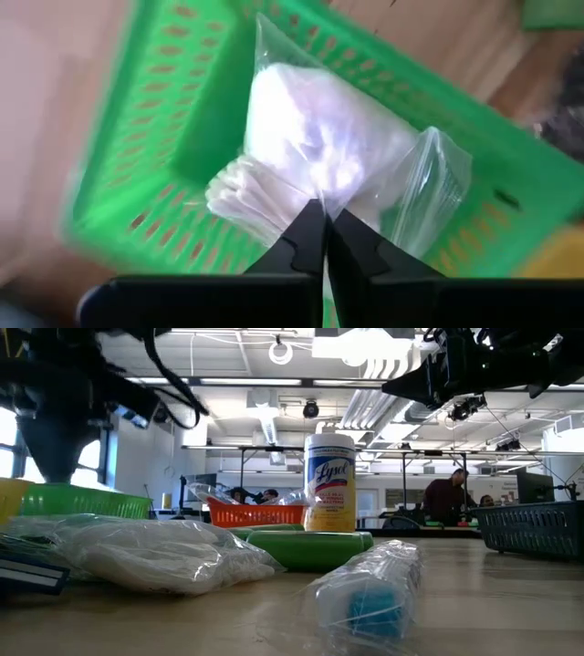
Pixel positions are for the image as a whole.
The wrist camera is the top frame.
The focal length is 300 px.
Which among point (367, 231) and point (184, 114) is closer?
point (367, 231)

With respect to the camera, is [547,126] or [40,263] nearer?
[547,126]

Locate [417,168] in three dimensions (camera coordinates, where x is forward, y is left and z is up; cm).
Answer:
(13.4, -5.6, -0.1)

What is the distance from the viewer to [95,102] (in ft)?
0.494

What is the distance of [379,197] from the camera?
13.1 centimetres

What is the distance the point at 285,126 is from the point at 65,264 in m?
0.174

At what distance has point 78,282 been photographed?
0.624ft

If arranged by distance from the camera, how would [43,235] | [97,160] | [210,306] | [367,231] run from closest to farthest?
[210,306] < [367,231] < [97,160] < [43,235]

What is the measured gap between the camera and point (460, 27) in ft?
0.435

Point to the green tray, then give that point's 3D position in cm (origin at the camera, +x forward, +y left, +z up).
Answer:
(156, 120), at (12.4, 5.8, 2.0)

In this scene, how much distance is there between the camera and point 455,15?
0.429ft

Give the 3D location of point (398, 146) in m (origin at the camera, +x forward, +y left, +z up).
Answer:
(0.128, -0.045, 0.008)

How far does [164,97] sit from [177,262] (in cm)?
7.2

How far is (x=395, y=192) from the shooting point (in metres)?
0.134

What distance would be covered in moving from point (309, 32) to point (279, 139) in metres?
0.049

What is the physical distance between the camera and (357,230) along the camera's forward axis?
0.079 metres

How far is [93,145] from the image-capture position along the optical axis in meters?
0.103

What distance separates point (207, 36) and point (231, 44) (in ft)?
0.052
